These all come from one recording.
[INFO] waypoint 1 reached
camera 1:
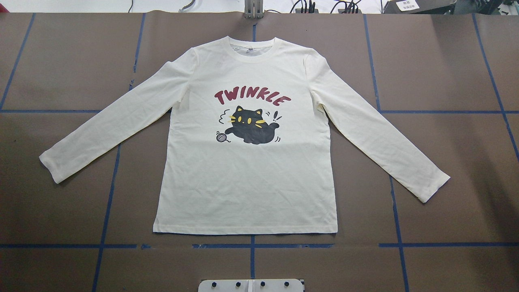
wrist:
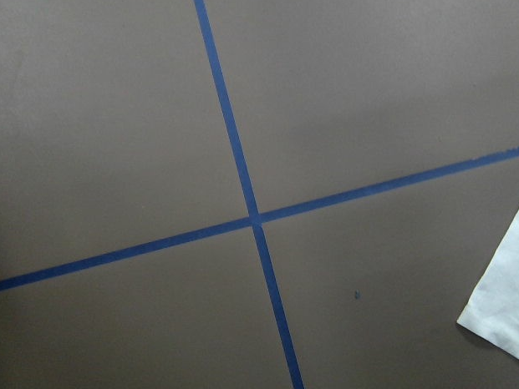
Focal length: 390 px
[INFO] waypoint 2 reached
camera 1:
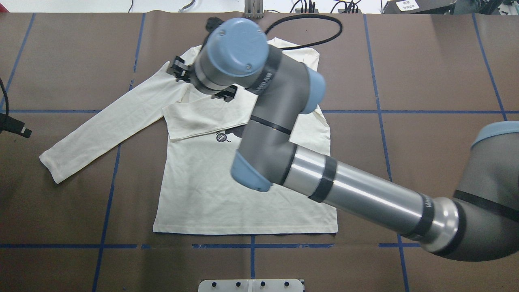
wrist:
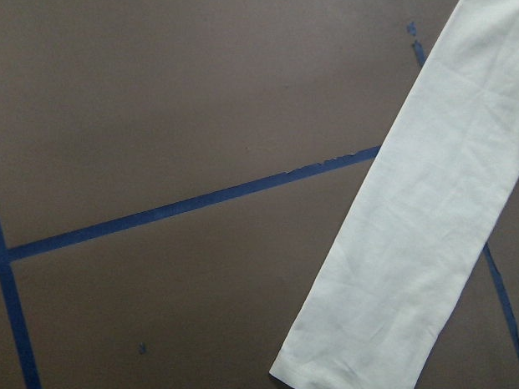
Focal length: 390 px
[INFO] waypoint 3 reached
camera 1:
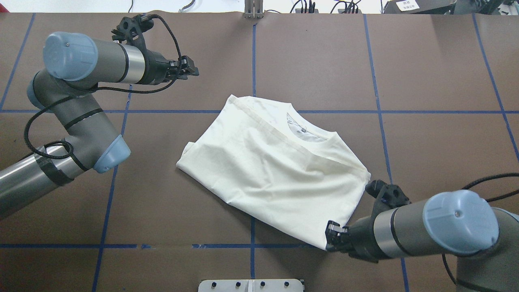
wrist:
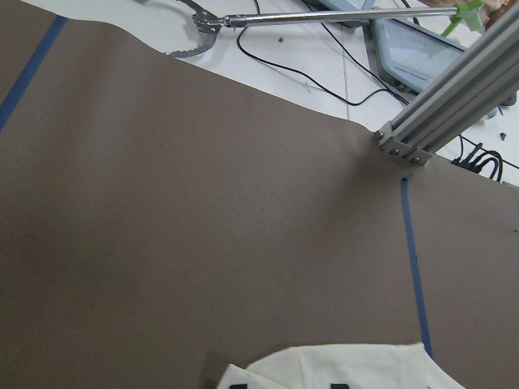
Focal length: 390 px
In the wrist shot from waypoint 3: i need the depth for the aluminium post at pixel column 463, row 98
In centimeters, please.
The distance from the camera to the aluminium post at pixel column 463, row 98 comes out to 40.1 cm.
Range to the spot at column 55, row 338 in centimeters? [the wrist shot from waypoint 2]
The picture puts the spot at column 55, row 338 at a depth of 29.2 cm.
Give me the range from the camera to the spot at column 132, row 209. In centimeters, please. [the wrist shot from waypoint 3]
The distance from the camera to the spot at column 132, row 209 is 30.7 cm.
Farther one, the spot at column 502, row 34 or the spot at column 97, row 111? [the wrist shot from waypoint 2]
Out of the spot at column 502, row 34 and the spot at column 97, row 111, the one further from the camera is the spot at column 502, row 34.
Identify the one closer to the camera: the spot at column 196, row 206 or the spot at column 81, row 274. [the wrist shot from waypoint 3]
Measured from the camera, the closer of the spot at column 196, row 206 and the spot at column 81, row 274 is the spot at column 81, row 274.
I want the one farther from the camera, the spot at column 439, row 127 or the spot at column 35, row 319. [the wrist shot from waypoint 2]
Given the spot at column 439, row 127 and the spot at column 35, row 319, the farther one from the lens is the spot at column 439, row 127.
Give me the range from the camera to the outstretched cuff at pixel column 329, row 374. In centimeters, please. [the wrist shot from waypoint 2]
From the lens, the outstretched cuff at pixel column 329, row 374 is about 32.1 cm away.
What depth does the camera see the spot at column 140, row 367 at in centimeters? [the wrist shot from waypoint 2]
Relative to the camera, the spot at column 140, row 367 sits at a depth of 29.9 cm.
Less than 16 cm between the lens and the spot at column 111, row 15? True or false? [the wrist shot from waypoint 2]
false
